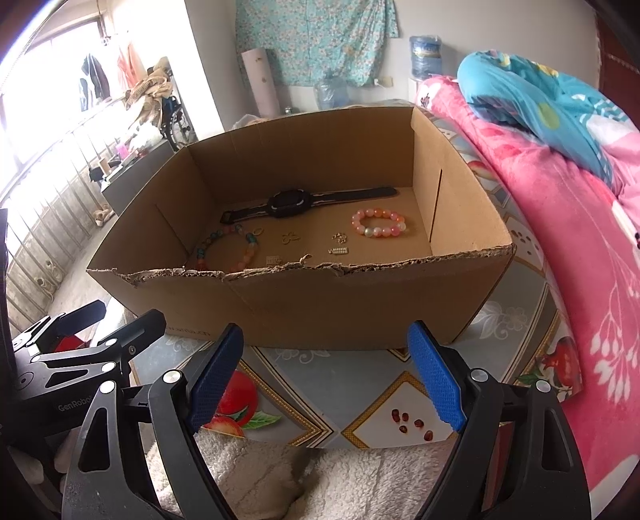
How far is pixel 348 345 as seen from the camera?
17.7cm

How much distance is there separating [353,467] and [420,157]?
0.977 ft

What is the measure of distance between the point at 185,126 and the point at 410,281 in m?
2.530

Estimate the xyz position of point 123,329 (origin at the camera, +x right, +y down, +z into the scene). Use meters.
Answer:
(-0.113, 0.037, 0.098)

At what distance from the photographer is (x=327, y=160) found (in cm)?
28.7

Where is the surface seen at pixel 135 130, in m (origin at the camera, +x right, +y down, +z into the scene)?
(-1.501, -1.042, 1.269)

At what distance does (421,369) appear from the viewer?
0.307ft

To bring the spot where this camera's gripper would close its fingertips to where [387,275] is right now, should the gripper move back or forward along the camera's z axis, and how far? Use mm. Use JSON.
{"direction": "back", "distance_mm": 27}

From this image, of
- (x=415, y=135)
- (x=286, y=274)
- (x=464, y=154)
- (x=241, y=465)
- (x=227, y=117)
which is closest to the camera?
(x=286, y=274)

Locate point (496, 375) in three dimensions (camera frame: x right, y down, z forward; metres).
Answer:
(0.128, 0.085, 0.139)

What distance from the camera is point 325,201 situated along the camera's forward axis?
0.304 metres

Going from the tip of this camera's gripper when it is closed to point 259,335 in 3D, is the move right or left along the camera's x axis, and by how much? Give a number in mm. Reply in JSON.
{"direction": "left", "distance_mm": 52}

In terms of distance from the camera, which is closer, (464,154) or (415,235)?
(415,235)

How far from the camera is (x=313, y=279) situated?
107 mm

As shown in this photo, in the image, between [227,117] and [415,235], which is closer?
[415,235]

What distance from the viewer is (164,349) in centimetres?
20.9

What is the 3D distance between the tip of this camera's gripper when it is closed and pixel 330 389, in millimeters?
72

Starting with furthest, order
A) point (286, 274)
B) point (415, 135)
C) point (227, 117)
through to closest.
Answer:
point (227, 117) → point (415, 135) → point (286, 274)

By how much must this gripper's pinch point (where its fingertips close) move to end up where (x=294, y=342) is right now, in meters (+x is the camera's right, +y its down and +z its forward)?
(-0.026, 0.023, 0.048)

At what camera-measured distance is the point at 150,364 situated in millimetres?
198

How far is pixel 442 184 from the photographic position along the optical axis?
18.1 cm

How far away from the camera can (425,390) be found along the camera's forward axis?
0.511 ft

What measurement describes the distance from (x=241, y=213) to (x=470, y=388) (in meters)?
0.324

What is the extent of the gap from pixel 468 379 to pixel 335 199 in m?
0.268

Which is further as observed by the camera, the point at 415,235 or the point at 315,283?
the point at 415,235

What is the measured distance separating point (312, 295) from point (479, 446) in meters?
0.095

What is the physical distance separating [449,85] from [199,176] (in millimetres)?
758
